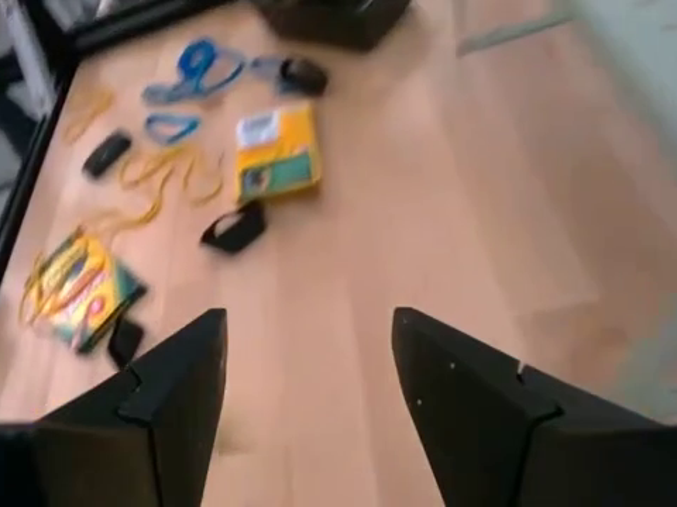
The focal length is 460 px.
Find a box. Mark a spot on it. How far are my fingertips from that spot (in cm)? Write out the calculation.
Where the fingertips would meet: pixel (317, 329), depth ~ 10.9 cm
Box: pixel (278, 152), depth ~ 39.1 cm
Forward = object depth - fingertip depth = 39.1 - 10.9 = 28.2 cm
Right of the fingertips ~ -0.6 cm
Down from the fingertips ~ -10.3 cm
Total distance = sqrt(forward**2 + right**2 + down**2) = sqrt(28.2**2 + (-0.6)**2 + (-10.3)**2) = 30.0 cm
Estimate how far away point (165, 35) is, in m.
0.598
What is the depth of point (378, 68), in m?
0.420
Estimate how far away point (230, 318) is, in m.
0.328
